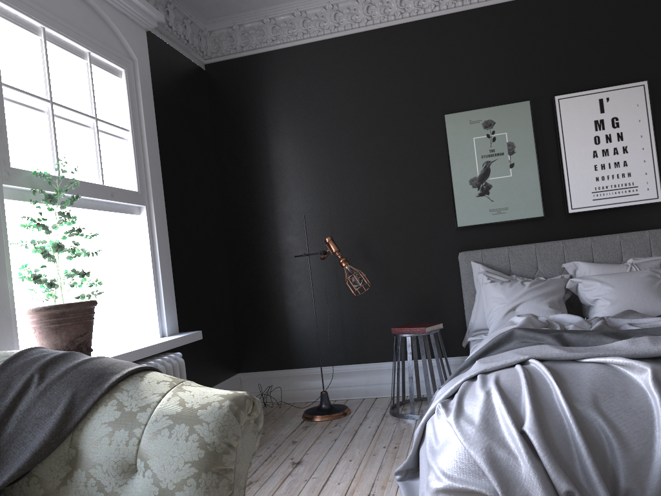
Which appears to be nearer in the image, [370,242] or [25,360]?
[25,360]

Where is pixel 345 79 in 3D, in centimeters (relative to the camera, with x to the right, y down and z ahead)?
(14, -175, 558)

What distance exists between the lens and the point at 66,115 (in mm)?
3534

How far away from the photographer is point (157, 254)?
170 inches

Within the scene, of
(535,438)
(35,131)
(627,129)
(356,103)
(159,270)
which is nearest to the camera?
(535,438)

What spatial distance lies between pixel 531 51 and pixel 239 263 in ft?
11.2

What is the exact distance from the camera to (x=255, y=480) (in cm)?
363

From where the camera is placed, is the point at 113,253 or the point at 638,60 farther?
the point at 638,60

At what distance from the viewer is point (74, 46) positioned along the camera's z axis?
369 centimetres

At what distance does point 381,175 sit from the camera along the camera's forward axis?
5.51 meters

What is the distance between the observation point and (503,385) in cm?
280

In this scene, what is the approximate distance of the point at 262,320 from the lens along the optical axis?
5.79m

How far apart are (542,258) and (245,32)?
11.8ft

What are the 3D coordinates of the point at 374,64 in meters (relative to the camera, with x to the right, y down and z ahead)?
(0.42, -1.88, 5.52)

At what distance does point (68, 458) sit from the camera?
1623 mm

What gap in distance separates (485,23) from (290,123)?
2044 mm

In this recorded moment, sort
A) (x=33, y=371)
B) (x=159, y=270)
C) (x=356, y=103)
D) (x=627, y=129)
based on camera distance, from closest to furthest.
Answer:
(x=33, y=371) < (x=159, y=270) < (x=627, y=129) < (x=356, y=103)

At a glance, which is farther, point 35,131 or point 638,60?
point 638,60

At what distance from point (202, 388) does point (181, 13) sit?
4.64m

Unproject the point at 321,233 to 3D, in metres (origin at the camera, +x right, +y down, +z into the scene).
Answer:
(-0.09, -0.26, 5.65)

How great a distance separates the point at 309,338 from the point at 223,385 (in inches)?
37.2

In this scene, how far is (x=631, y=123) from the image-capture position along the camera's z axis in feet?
16.3

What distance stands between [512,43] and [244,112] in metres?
2.65
